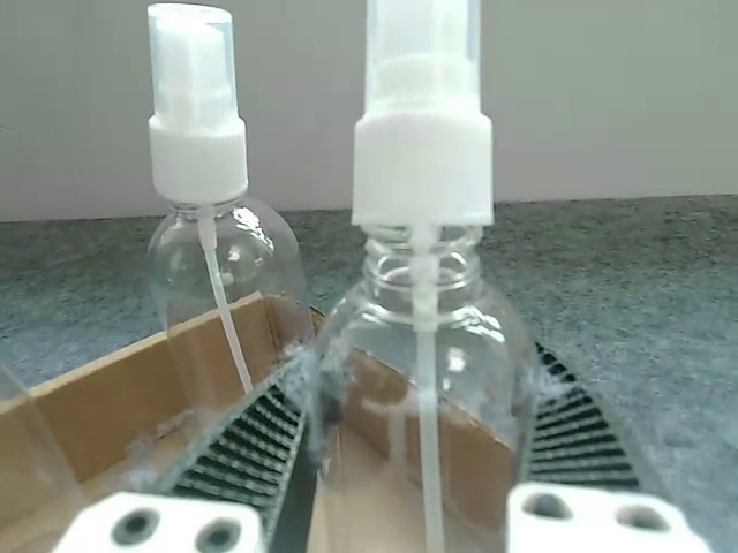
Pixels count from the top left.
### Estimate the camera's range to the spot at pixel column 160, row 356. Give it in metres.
0.189 metres.

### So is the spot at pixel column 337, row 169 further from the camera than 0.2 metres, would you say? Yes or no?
Yes.

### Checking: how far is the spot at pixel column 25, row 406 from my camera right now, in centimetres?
16.6 centimetres.

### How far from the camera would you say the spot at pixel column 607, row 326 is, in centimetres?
23.7 centimetres.

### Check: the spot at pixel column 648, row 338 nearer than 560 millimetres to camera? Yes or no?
Yes.

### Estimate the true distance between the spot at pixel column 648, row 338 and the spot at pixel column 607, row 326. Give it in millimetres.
17 millimetres.

